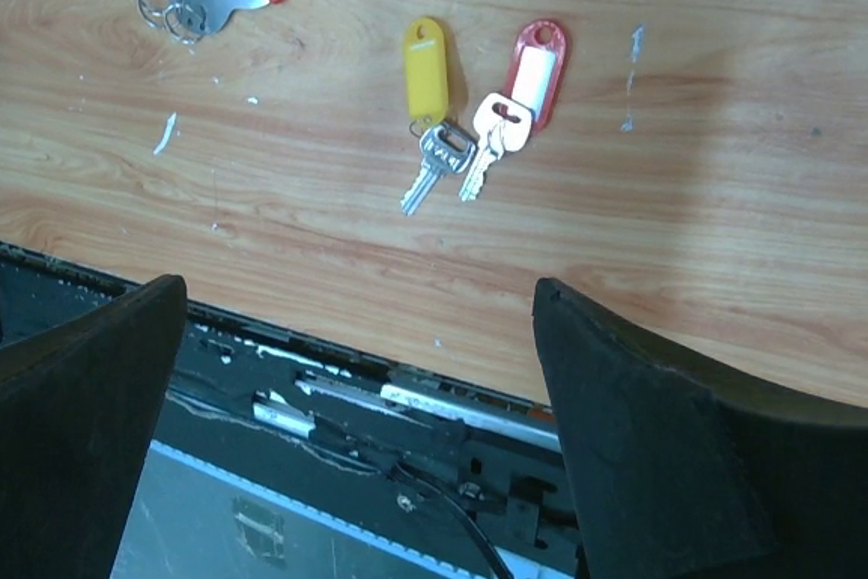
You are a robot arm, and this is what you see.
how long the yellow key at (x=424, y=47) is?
The span of the yellow key at (x=424, y=47) along its longest direction is 4.7 centimetres.
